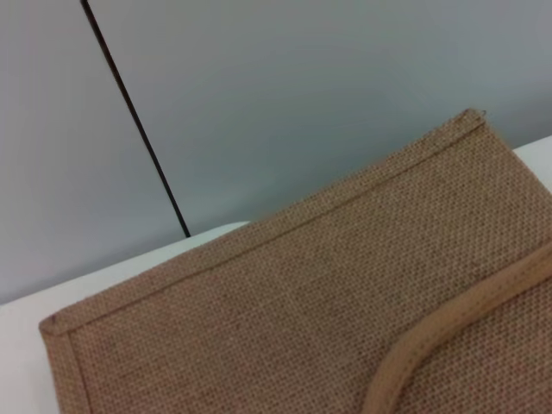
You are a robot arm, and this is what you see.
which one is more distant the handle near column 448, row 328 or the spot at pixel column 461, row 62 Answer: the spot at pixel column 461, row 62
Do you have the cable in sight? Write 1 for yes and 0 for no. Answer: 0
